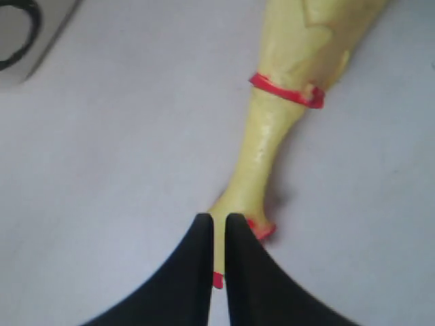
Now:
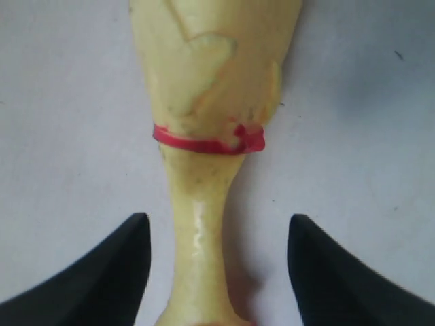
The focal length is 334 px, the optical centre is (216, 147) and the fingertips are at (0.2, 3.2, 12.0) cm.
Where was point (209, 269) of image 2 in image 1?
[260, 177]
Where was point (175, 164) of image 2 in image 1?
[261, 103]
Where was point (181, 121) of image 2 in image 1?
[281, 75]
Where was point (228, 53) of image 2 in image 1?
[329, 38]
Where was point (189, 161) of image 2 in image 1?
[273, 103]
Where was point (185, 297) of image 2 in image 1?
[238, 191]
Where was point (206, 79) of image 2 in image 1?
[311, 52]
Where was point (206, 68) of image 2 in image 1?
[314, 46]
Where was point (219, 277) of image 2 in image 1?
[264, 185]
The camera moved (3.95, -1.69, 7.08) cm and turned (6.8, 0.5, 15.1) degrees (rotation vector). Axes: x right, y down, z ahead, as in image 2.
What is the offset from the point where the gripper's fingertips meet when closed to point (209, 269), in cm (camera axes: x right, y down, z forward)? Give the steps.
Same point in image 1: (260, 177)
Lens distortion: small
With the camera's turn undone = (260, 177) rotated by (-6.8, -0.5, -15.1) degrees = (269, 205)
Disparity in y = 205 - 269 = -64 px
Pixels from centre = 205 - 147 = 58 px
Depth = (focal length · move down - pixels from centre · move ahead) / disparity = (334 · (-1.69) - 58 · 7.08) / (-64) = (-564.46 - 410.64) / (-64) = -975.1 / (-64) = 15.2 cm
Right of the camera = (x - centre x) · depth / focal length = (209 - 216) · 15.2 / 334 = -0.3 cm
Down from the camera = (y - centre y) · depth / focal length = (269 - 147) · 15.2 / 334 = 5.6 cm
From the fingertips = (right, down, depth) - fingertips = (-0.3, 5.6, 15.2) - (0.2, 3.2, 12.0) = (-0.5, 2.4, 3.2) cm
Between the fingers? no
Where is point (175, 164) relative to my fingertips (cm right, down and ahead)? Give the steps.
Same point in image 1: (261, 103)
Lens distortion: small
With the camera's turn undone = (261, 103) rotated by (-6.8, -0.5, -15.1) degrees = (250, 133)
Disparity in x = 250 - 175 = 75 px
Pixels from centre = 250 - 216 = 34 px
Depth = (focal length · move right - pixels from centre · move ahead) / disparity = (334 · 3.95 - 34 · 7.08) / 75 = (1319.3 - 240.72) / 75 = 1078.58 / 75 = 14.4 cm
Right of the camera = (x - centre x) · depth / focal length = (175 - 216) · 14.4 / 334 = -1.8 cm
Down from the camera = (y - centre y) · depth / focal length = (164 - 147) · 14.4 / 334 = 0.7 cm
From the fingertips = (right, down, depth) - fingertips = (-1.8, 0.7, 14.4) - (0.2, 3.2, 12.0) = (-2.0, -2.5, 2.4) cm
Between the fingers? no
